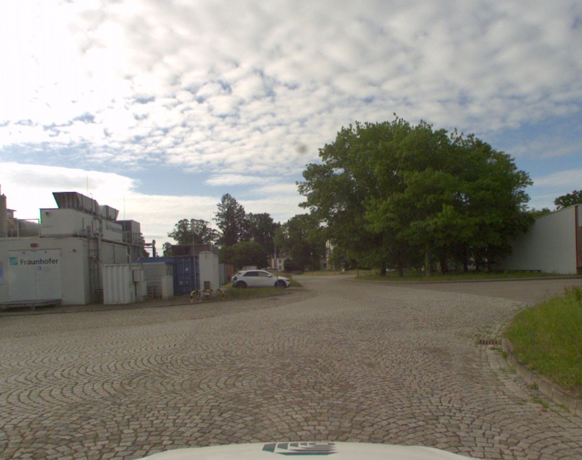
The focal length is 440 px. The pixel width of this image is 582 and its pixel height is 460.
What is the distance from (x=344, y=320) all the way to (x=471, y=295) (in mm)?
9596

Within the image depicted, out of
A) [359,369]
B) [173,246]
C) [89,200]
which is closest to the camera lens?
[359,369]

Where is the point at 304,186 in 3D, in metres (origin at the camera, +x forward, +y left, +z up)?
(53.15, -1.62, 4.89)

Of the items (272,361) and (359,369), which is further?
(272,361)

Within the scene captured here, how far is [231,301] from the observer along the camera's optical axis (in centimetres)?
2391

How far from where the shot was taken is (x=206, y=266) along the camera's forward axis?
25037 millimetres

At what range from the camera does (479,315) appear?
43.5 ft

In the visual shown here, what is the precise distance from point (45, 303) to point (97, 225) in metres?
6.76

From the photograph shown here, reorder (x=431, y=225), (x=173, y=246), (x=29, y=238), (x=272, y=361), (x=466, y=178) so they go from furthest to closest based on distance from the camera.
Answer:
(x=466, y=178) > (x=431, y=225) > (x=173, y=246) > (x=29, y=238) > (x=272, y=361)

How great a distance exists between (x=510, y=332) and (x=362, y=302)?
401 inches

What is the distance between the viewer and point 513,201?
41521mm

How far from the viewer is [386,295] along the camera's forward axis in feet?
76.3

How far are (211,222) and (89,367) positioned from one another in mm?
22600

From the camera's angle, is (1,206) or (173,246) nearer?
(1,206)

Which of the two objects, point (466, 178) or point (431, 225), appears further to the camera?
point (466, 178)

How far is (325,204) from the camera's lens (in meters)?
45.2

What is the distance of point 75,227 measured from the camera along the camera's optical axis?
76.8 ft

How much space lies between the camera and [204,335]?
10.7 metres

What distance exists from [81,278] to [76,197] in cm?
497

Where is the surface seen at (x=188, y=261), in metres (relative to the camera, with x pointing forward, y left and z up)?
(29.17, 6.74, -2.11)

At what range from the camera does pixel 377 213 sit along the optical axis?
126 feet

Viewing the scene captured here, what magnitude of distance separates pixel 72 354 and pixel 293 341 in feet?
14.5

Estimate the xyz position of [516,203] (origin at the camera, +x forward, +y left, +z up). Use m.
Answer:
(41.59, -20.99, 2.29)
